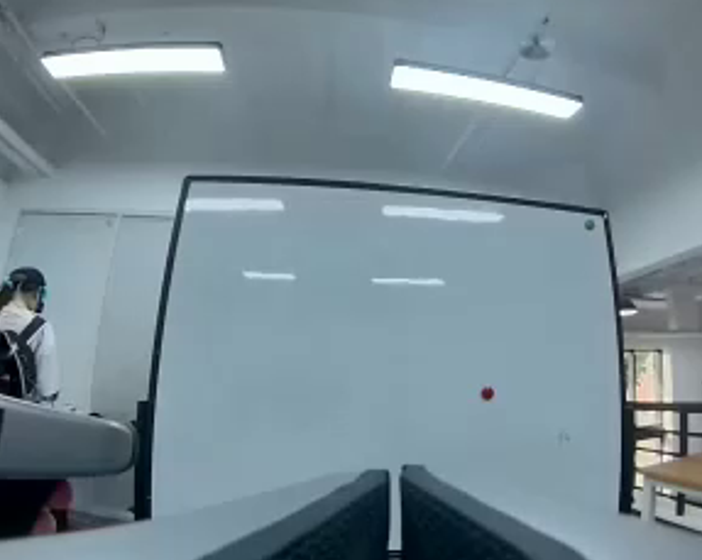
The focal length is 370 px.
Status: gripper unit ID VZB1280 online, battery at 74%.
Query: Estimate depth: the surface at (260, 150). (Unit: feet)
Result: About 11.6 ft from the camera.
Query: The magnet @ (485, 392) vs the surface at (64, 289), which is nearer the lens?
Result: The magnet @ (485, 392) is closest.
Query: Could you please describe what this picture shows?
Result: A large whiteboard with a red dot on it stands in a bright room, with a person wearing a backpack at the left and dark gripper fingers at the bottom.
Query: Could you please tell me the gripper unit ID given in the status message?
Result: The gripper unit ID is VZB1280.
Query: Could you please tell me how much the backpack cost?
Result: Sorry, the photo can't show that.
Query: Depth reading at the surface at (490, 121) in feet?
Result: Roughly 9.9 ft from the viewpoint.
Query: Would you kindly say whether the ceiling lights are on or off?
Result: They are on.
